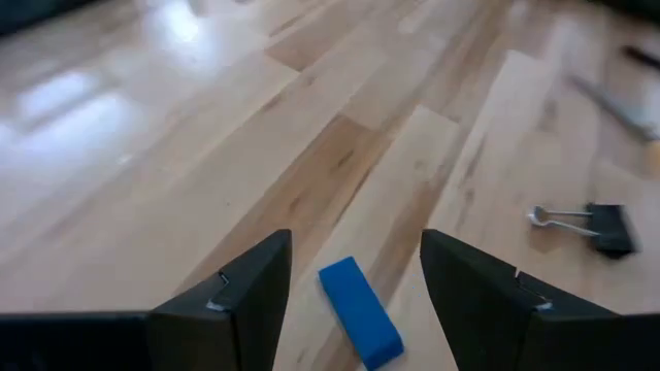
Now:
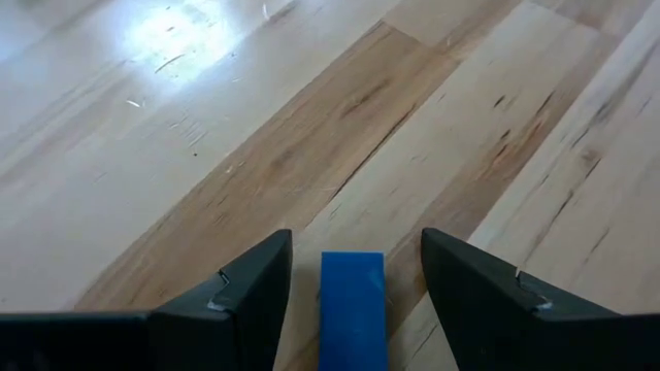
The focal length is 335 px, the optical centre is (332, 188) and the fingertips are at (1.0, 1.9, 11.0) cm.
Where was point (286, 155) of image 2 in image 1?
[297, 200]
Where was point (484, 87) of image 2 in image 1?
[408, 156]
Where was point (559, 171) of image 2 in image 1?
[455, 203]
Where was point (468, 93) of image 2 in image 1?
[400, 160]
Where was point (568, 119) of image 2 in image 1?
[454, 173]
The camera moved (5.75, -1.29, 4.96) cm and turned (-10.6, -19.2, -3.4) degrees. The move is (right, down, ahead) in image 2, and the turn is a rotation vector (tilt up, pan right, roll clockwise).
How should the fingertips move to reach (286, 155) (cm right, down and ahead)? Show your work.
Same point in image 1: (297, 200)
Lens distortion: small
Corrected for the turn = (297, 200) rotated by (10.6, 19.2, 3.4) degrees = (413, 138)
Shift in x = 413 − 286 = 127 px
Pixels from centre = 413 − 332 = 81 px
Depth = (focal length × move right − pixels from centre × move ahead) ÷ shift = (335 × 5.75 − 81 × 4.96) ÷ 127 = (1926.25 − 401.76) ÷ 127 = 1524.49 ÷ 127 = 12.0 cm
Right of the camera = (x − centre x) × depth ÷ focal length = (286 − 332) × 12.0 ÷ 335 = -1.6 cm
Down from the camera = (y − centre y) × depth ÷ focal length = (155 − 188) × 12.0 ÷ 335 = -1.2 cm
Offset = (right, down, depth) − fingertips = (-1.6, -1.2, 12.0) − (1.0, 1.9, 11.0) = (-2.6, -3.1, 1.0) cm
Between the fingers? no
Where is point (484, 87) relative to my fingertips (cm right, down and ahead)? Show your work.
Same point in image 1: (408, 156)
Lens distortion: small
Corrected for the turn = (408, 156) rotated by (10.6, 19.2, 3.4) degrees = (552, 90)
Shift in x = 552 − 484 = 68 px
Pixels from centre = 552 − 332 = 220 px
Depth = (focal length × move right − pixels from centre × move ahead) ÷ shift = (335 × 5.75 − 220 × 4.96) ÷ 68 = (1926.25 − 1091.2) ÷ 68 = 835.05 ÷ 68 = 12.3 cm
Right of the camera = (x − centre x) × depth ÷ focal length = (484 − 332) × 12.3 ÷ 335 = 5.6 cm
Down from the camera = (y − centre y) × depth ÷ focal length = (87 − 188) × 12.3 ÷ 335 = -3.7 cm
Offset = (right, down, depth) − fingertips = (5.6, -3.7, 12.3) − (1.0, 1.9, 11.0) = (4.6, -5.6, 1.3) cm
Between the fingers? no
